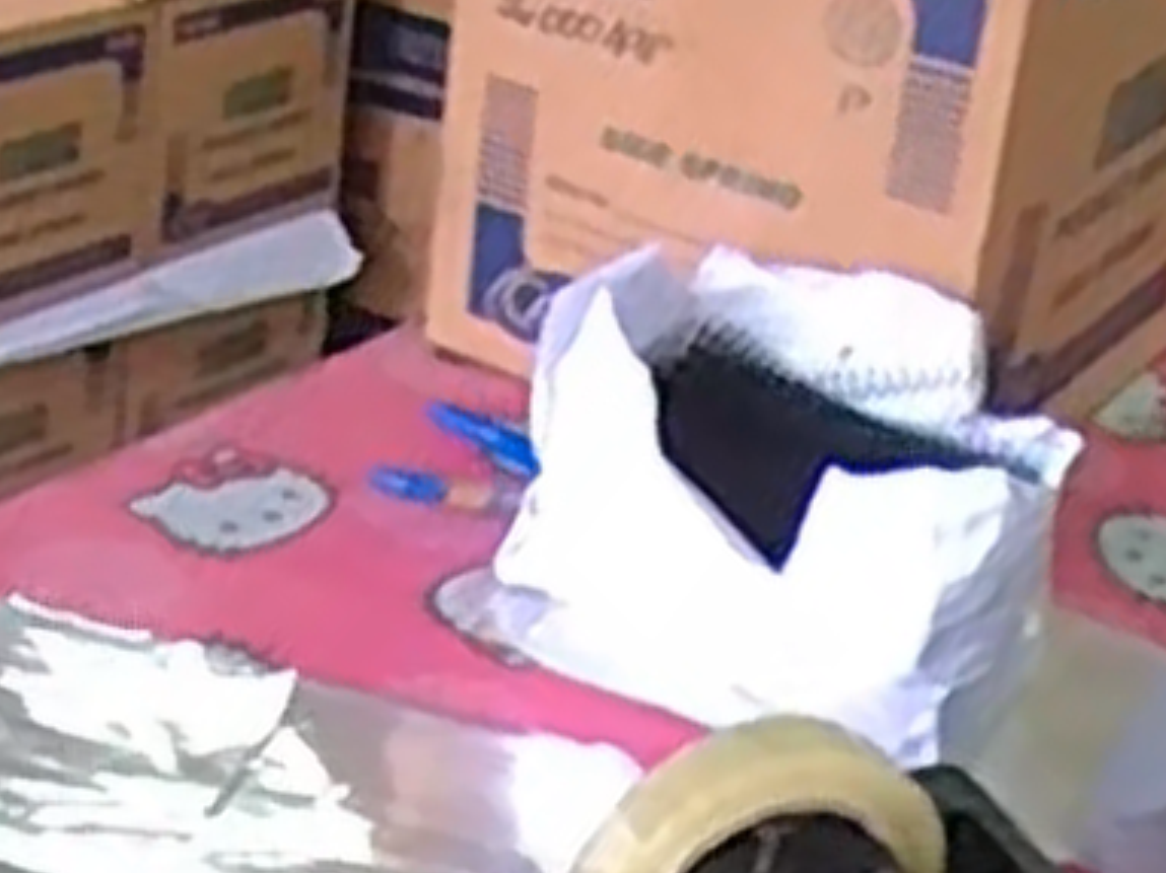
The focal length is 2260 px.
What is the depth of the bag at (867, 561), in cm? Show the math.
Opposite edges: (530, 446), (1051, 554)
Physical size ≈ 20.3 cm
Size in pixels = √((1051 − 530)² + (554 − 446)²) = 532 px
Distance = focal length × physical size ÷ size in pixels = 2260 × 20.3 ÷ 532 = 86.2 cm
